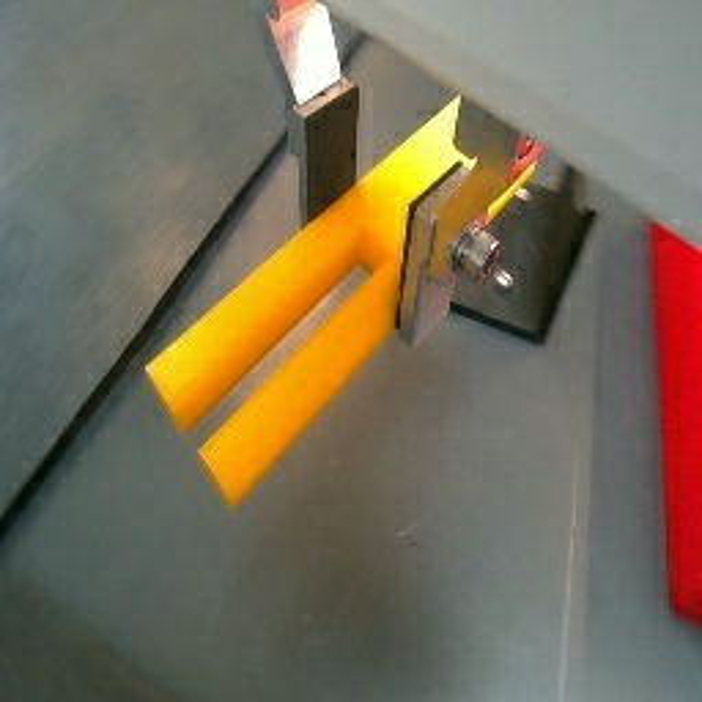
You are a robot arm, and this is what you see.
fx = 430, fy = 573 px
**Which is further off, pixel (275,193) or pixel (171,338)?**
pixel (275,193)

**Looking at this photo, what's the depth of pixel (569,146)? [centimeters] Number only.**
5.9

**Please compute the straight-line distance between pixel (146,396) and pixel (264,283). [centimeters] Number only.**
14.8

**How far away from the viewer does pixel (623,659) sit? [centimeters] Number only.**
17.9

